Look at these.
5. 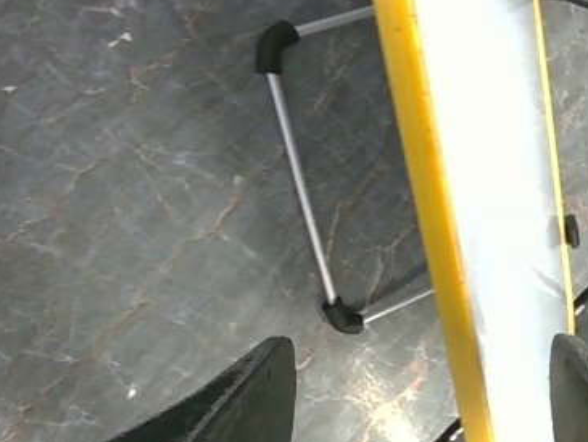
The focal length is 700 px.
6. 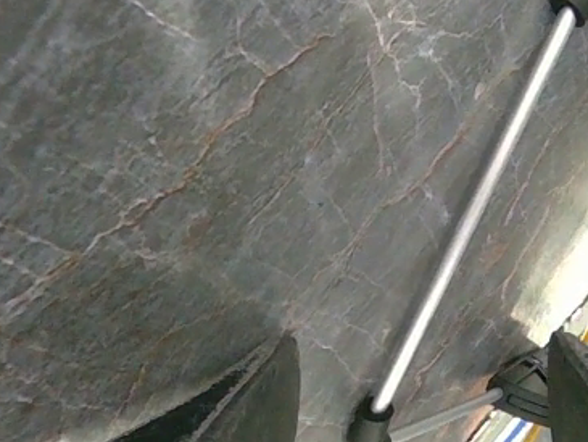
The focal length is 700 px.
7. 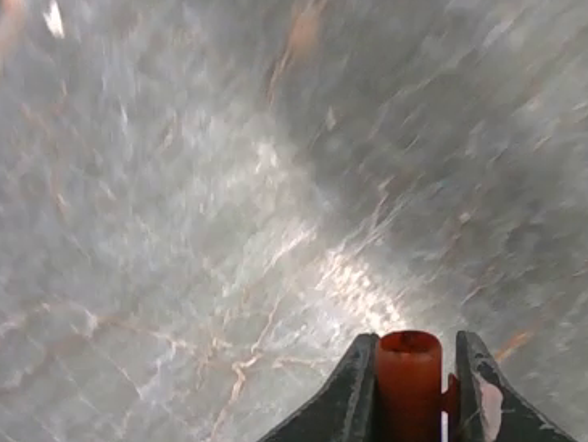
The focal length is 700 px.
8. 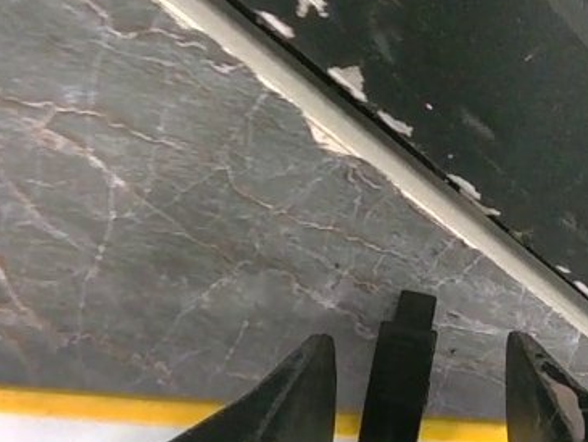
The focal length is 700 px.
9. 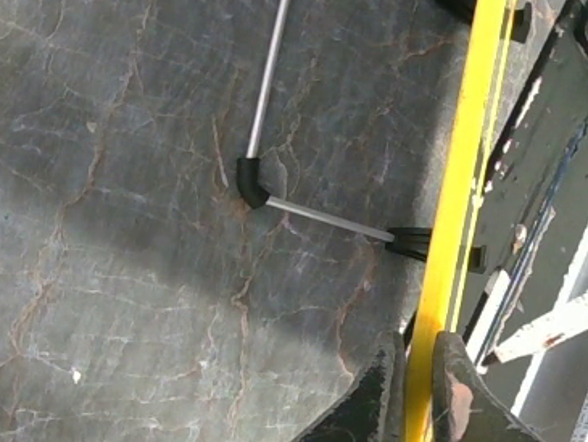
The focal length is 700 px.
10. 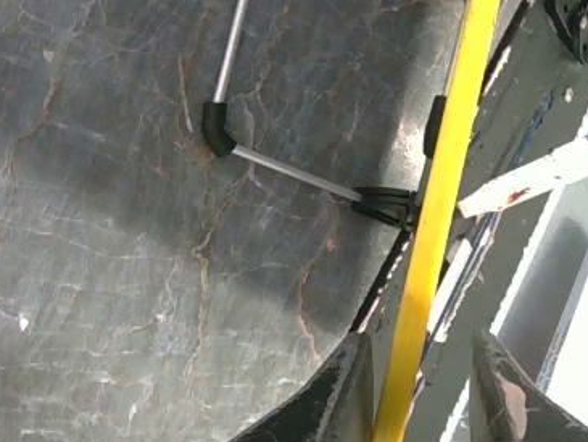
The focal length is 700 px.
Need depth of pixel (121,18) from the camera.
315 millimetres
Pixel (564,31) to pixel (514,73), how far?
67 millimetres
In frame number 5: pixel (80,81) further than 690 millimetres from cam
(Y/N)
N
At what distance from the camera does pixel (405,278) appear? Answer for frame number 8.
165 millimetres
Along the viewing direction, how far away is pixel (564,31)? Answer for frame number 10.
512 millimetres
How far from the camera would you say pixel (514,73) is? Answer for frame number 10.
488 millimetres
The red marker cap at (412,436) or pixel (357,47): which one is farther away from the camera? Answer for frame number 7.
pixel (357,47)
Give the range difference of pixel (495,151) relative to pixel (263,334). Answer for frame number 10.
110 millimetres
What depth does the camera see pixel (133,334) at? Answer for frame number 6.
117 millimetres
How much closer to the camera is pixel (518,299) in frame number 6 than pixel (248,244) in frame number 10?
102 millimetres
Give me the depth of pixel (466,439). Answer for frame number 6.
317 millimetres
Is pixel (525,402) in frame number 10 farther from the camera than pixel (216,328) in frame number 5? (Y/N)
N
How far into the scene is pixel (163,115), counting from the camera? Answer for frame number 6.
100 millimetres
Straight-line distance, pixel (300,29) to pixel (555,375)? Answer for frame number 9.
319 millimetres
